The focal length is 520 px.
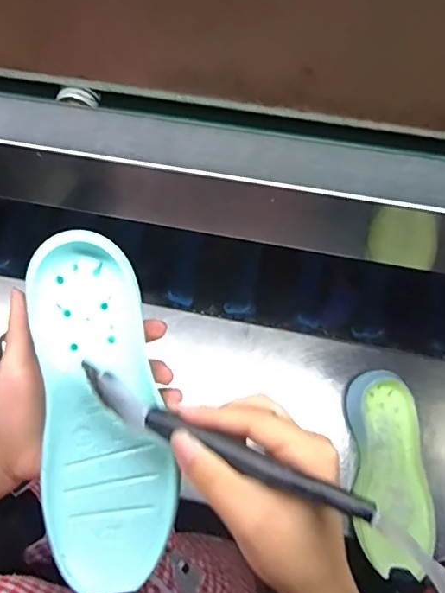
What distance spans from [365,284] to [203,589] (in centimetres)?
54.2

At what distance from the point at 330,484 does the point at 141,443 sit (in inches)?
5.30

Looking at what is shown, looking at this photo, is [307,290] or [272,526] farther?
[307,290]

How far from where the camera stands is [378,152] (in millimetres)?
357

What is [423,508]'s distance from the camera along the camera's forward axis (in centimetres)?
69.9

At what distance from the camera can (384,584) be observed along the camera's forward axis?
0.650 m

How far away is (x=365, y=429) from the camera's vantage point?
27.31 inches

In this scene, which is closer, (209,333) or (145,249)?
(209,333)

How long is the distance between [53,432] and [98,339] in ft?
0.216

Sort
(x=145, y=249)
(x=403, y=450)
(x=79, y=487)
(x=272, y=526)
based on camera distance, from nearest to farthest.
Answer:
1. (x=272, y=526)
2. (x=79, y=487)
3. (x=403, y=450)
4. (x=145, y=249)

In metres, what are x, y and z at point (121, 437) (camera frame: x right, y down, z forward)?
(-0.068, 0.092, 0.346)

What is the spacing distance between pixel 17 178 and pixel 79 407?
0.505m

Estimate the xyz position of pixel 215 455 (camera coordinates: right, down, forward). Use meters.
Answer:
(-0.005, 0.081, 0.280)

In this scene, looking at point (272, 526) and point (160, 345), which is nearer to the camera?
point (272, 526)

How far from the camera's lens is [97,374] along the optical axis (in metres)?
0.308

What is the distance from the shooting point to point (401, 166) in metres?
0.354

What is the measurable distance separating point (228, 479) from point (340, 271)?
0.696m

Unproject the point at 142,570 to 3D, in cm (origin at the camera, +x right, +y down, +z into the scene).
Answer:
(-5.1, 16.5, 32.9)

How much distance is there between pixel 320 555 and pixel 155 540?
10.9 centimetres

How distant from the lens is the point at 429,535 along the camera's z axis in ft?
2.267

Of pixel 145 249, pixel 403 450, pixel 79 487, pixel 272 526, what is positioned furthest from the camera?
pixel 145 249

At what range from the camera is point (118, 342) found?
1.123 feet

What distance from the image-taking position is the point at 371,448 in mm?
683
